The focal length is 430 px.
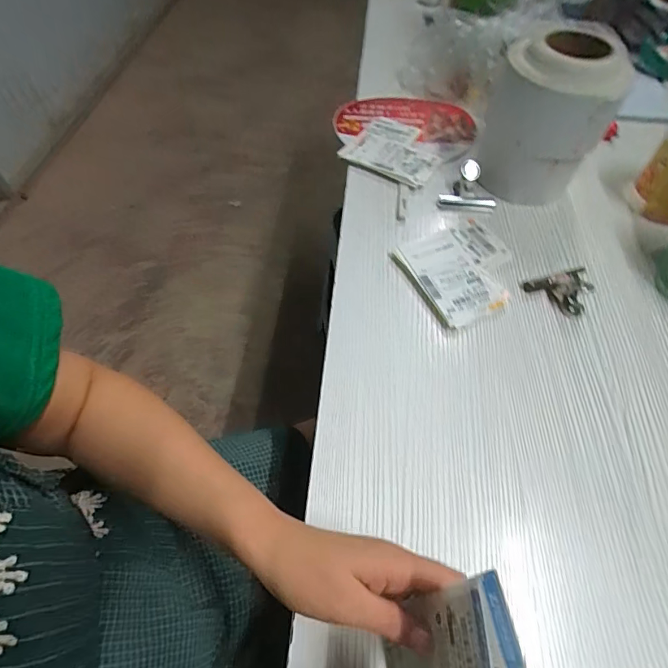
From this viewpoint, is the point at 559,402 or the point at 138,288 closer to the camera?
the point at 559,402

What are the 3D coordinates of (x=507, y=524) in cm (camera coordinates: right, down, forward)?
(14.9, 16.4, 36.0)

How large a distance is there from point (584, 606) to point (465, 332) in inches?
10.40

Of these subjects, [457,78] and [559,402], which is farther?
[457,78]

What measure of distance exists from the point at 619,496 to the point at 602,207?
42.0 cm

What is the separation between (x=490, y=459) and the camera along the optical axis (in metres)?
0.394

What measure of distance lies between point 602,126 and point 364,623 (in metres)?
0.577

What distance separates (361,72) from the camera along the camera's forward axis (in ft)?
4.642

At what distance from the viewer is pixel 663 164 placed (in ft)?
1.747

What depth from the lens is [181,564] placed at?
414mm

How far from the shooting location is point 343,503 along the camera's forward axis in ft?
1.219

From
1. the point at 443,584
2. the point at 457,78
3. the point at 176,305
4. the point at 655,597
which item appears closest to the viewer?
the point at 443,584

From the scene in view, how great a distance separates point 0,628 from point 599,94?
69.8cm

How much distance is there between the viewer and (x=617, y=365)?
1.484ft

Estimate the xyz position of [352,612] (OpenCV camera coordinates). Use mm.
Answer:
(11, 157, 237)

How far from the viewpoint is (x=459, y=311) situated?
47.9 cm

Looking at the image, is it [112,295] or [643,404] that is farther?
[112,295]

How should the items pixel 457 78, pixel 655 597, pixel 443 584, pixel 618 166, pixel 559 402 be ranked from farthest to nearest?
1. pixel 457 78
2. pixel 618 166
3. pixel 559 402
4. pixel 655 597
5. pixel 443 584

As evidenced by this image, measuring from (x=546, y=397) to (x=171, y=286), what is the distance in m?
1.260

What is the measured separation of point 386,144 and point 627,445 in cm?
50.2

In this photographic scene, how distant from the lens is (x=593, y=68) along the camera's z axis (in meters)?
0.486

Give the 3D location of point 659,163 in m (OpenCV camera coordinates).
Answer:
(0.420, -0.220, 0.542)

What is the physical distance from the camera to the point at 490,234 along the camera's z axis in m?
0.546
